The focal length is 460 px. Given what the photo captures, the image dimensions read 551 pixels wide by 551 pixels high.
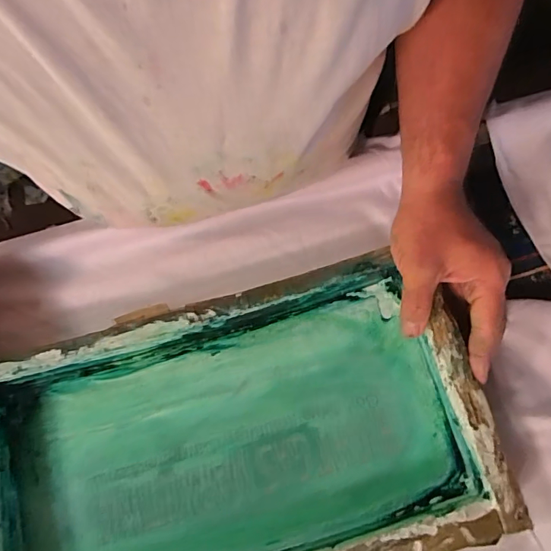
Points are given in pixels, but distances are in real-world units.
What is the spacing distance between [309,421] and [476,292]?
0.176 m

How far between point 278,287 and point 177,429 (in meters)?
0.151

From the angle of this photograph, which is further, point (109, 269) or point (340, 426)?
point (109, 269)

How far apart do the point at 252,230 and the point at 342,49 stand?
19.8 cm

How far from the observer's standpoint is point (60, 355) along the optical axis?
38.9 cm

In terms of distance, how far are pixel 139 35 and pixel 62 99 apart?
0.065 meters

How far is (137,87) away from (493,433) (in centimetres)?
34.1

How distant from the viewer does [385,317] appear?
1.366 feet

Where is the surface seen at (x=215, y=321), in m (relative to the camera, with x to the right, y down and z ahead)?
(-0.047, 0.040, 0.389)

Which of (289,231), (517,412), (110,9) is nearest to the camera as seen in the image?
(110,9)

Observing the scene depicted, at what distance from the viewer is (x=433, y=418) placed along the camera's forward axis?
0.380 meters

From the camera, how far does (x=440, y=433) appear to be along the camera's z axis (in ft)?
1.233

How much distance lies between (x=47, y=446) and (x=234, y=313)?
199 millimetres

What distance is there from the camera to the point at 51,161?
338 mm

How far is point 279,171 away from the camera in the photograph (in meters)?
0.370

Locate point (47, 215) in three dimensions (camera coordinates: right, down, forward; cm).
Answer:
(-73.0, -18.9, 157.5)

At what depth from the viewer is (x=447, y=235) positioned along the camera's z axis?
346 millimetres

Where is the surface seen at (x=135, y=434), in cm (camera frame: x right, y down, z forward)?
(-11.8, 13.8, 40.0)

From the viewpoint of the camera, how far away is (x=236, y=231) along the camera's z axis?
1.485ft

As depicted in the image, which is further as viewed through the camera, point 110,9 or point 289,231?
point 289,231

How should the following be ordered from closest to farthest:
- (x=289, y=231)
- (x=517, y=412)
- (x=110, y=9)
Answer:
1. (x=110, y=9)
2. (x=517, y=412)
3. (x=289, y=231)

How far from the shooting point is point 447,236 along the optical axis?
34.6 centimetres

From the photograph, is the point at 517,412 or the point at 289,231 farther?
the point at 289,231
